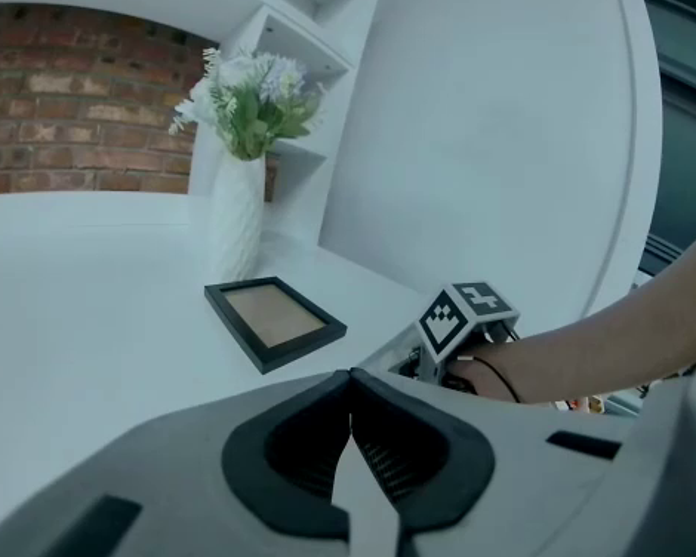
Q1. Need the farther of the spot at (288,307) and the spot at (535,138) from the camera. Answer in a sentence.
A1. Between the spot at (288,307) and the spot at (535,138), the more distant from the lens is the spot at (535,138).

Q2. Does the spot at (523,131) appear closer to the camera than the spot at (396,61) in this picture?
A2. Yes

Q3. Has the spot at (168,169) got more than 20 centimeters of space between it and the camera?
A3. Yes

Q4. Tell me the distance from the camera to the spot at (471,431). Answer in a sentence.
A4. From where the picture was taken, the spot at (471,431) is about 5.6 centimeters away.

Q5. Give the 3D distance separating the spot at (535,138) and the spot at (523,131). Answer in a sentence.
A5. A straight line from the spot at (535,138) to the spot at (523,131) would be 4.1 centimeters long.

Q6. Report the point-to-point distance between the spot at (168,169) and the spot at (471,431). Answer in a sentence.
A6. The direct distance between the spot at (168,169) and the spot at (471,431) works out to 75.1 centimeters.

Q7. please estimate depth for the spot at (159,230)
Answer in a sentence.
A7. The camera sees the spot at (159,230) at a depth of 40.5 centimeters.

